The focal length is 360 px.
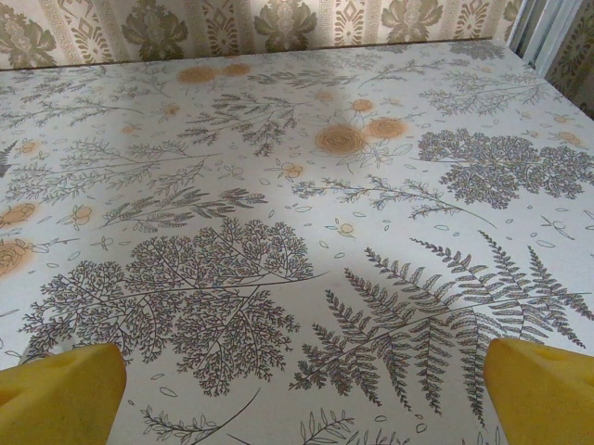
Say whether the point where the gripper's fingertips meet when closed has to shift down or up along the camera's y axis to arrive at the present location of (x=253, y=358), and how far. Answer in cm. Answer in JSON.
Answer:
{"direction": "down", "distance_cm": 3.0}

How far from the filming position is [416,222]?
230 mm

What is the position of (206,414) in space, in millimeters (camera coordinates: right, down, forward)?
(-41, 84, 157)

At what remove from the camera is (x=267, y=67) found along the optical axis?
14.88 inches

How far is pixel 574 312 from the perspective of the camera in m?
0.185

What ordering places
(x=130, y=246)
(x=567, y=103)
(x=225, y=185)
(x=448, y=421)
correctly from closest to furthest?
(x=448, y=421) < (x=130, y=246) < (x=225, y=185) < (x=567, y=103)

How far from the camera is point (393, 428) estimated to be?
15.2cm

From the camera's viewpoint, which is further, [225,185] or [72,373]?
[225,185]

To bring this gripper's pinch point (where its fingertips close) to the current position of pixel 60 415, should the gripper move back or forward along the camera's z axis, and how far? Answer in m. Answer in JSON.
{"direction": "back", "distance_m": 0.023}

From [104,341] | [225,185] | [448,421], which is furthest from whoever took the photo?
[225,185]

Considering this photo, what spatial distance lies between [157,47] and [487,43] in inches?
14.71

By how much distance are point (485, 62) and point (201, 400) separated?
406 millimetres

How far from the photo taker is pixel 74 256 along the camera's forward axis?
0.217 m

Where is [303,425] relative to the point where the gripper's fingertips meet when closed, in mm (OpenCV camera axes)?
(0, 51, 60)

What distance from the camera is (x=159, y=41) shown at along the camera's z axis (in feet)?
1.304

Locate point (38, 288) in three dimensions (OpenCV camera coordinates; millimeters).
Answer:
(-148, 38, 202)

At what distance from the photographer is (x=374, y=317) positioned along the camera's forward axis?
18.6 cm

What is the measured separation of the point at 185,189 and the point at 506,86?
0.309 metres

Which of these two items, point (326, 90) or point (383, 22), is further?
point (383, 22)

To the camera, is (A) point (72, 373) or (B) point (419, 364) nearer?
(A) point (72, 373)

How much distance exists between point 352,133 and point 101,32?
0.987 ft

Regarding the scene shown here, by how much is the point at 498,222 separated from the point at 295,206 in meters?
0.130

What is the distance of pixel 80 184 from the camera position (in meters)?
0.261

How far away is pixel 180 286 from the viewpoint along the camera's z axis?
20.2cm

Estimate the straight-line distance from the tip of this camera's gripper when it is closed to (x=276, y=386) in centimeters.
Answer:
8.2

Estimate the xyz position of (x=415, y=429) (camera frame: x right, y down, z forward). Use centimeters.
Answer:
(4.9, 8.8, 15.1)

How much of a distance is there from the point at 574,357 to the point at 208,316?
0.156 meters
